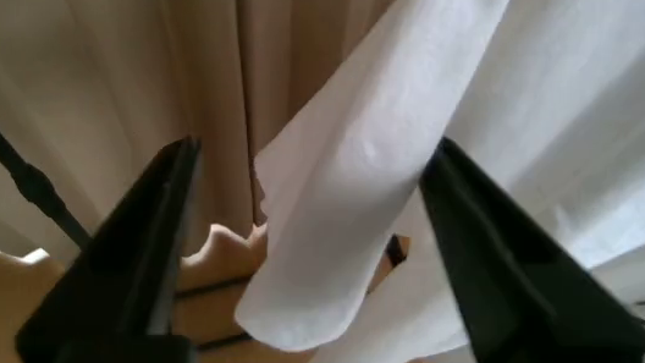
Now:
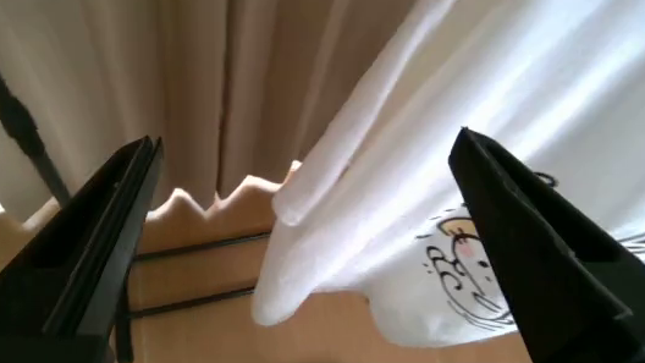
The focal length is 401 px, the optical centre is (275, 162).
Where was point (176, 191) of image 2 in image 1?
[213, 227]
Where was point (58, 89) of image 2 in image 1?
[87, 139]
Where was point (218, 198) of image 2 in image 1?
[255, 226]
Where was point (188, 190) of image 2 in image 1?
[225, 223]
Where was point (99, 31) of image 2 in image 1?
[118, 81]
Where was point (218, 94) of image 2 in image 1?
[242, 129]
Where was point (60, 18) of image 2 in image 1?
[80, 74]
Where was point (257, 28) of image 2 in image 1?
[273, 61]
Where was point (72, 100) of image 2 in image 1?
[102, 148]
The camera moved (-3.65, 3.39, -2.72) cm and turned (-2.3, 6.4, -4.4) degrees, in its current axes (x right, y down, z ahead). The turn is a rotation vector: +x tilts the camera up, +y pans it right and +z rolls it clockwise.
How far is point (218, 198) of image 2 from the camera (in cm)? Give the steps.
Match in image 1: (255, 226)
Lens distortion: small
With the camera's turn undone = (255, 226) rotated by (2.3, -6.4, 4.4) degrees = (206, 207)
Parallax in x = 206 − 218 = -12 px
Pixels from centre = 206 − 275 = -69 px
Depth = (focal length × move right − pixels from centre × move ahead) / parallax = (401 × (-3.65) − (-69) × (-2.72)) / (-12) = (-1463.65 − 187.68) / (-12) = -1651.33 / (-12) = 137.6 cm
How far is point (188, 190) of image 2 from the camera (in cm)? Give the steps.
Match in image 1: (225, 223)
Lens distortion: small
With the camera's turn undone = (225, 223) rotated by (2.3, -6.4, 4.4) degrees = (175, 202)
Parallax in x = 175 − 188 = -13 px
Pixels from centre = 175 − 275 = -100 px
Depth = (focal length × move right − pixels from centre × move ahead) / parallax = (401 × (-3.65) − (-100) × (-2.72)) / (-13) = (-1463.65 − 272) / (-13) = -1735.65 / (-13) = 133.5 cm
